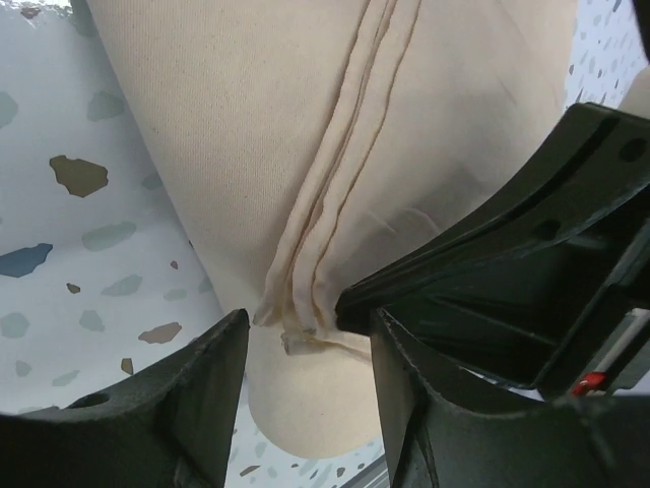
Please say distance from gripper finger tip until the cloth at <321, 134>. 7.0 centimetres.
